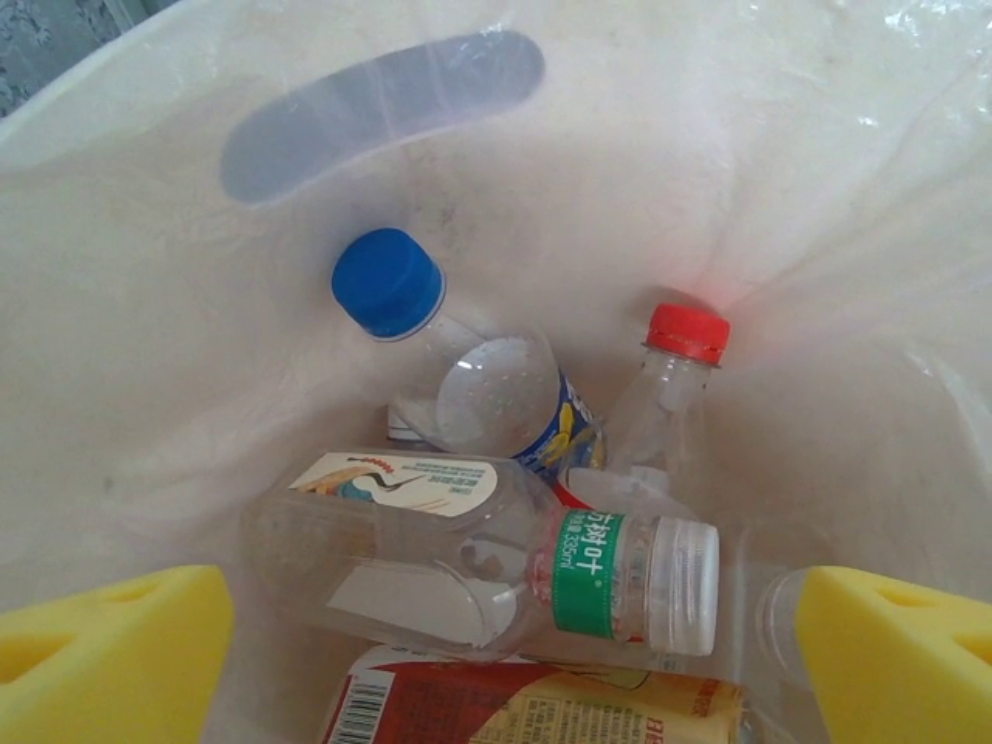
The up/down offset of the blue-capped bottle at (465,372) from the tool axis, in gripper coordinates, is 4.3 cm down.
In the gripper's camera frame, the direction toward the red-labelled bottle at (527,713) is down.
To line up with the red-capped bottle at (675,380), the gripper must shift right.
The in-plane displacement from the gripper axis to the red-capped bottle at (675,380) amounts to 6.3 cm to the right and 3.3 cm down.
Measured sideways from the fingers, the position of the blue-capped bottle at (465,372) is 2.0 cm to the left.
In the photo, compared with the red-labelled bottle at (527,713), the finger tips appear higher.
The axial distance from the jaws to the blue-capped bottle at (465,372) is 17.1 cm.
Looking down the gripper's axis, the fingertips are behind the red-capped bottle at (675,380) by 14.4 cm.
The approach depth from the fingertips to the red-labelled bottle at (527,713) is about 4.7 cm.
